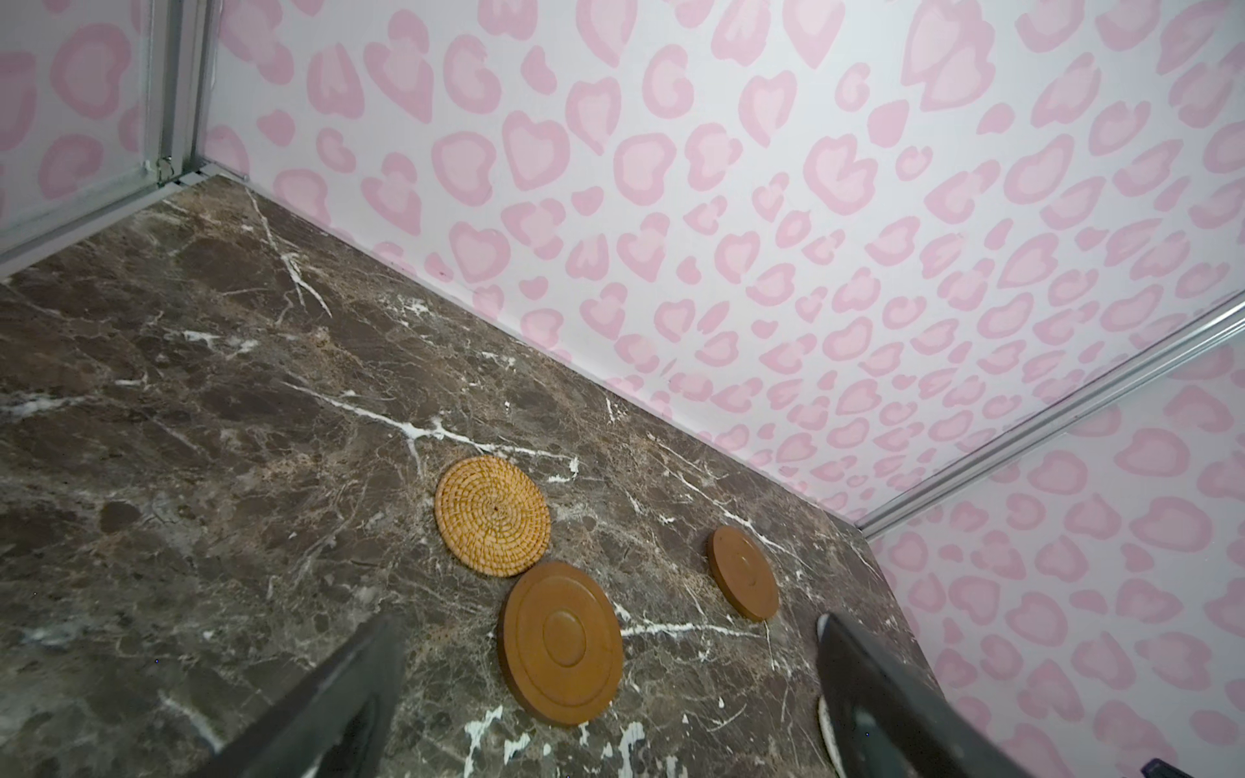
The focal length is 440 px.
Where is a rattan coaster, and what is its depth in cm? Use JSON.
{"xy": [494, 517], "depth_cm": 37.5}
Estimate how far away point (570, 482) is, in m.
0.464
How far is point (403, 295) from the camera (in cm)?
48.5
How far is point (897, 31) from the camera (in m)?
0.428
